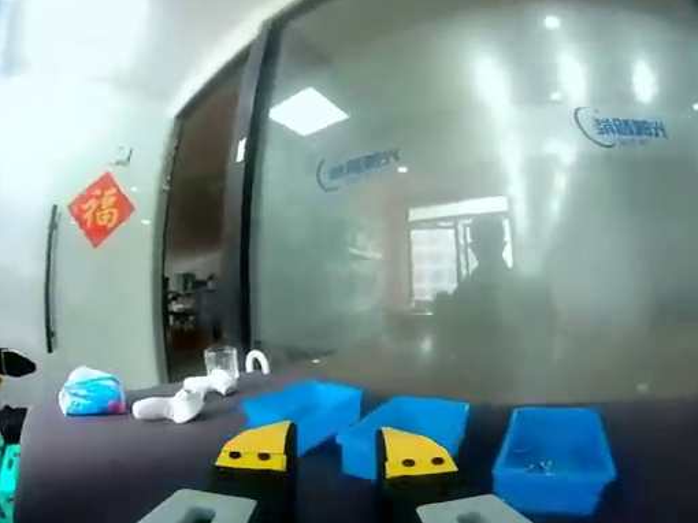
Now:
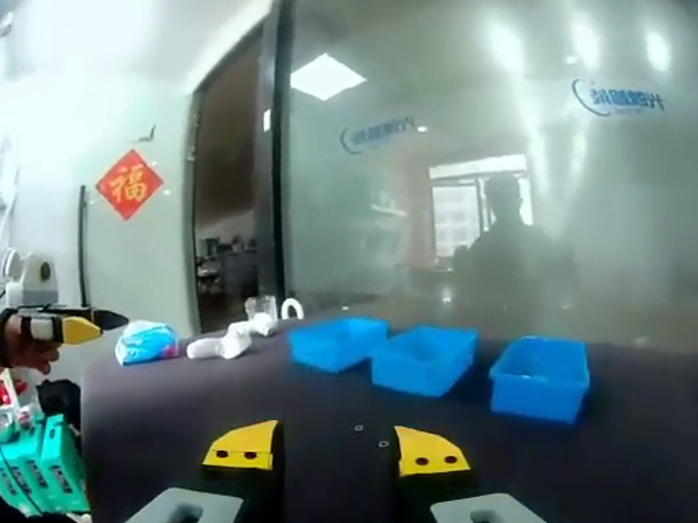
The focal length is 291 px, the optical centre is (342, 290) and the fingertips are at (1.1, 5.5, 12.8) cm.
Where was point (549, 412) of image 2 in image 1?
[564, 507]
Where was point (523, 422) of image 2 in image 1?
[532, 513]
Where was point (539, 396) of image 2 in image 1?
[553, 491]
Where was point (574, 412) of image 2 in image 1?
[593, 503]
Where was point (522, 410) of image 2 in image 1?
[531, 505]
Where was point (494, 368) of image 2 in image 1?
[498, 463]
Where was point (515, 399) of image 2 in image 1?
[523, 494]
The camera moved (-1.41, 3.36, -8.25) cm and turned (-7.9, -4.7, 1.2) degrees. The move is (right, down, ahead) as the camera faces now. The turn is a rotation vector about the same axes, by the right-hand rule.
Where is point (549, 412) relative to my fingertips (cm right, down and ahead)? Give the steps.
Same point in image 1: (564, 507)
Lens distortion: too large to triangulate
Depth by eye ≈ 23.6 cm
Right of the camera ≈ 22.4 cm
Down from the camera ≈ 13.3 cm
Offset = (right, down, depth) − fingertips = (22.4, 13.3, 23.6) − (1.1, 5.5, 12.8) = (21.3, 7.8, 10.8) cm
Between the fingers? no
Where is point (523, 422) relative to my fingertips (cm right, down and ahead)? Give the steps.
Same point in image 1: (532, 513)
Lens distortion: too large to triangulate
Depth by eye ≈ 24.9 cm
Right of the camera ≈ 19.7 cm
Down from the camera ≈ 14.4 cm
Offset = (right, down, depth) − fingertips = (19.7, 14.4, 24.9) − (1.1, 5.5, 12.8) = (18.6, 8.9, 12.1) cm
Between the fingers? no
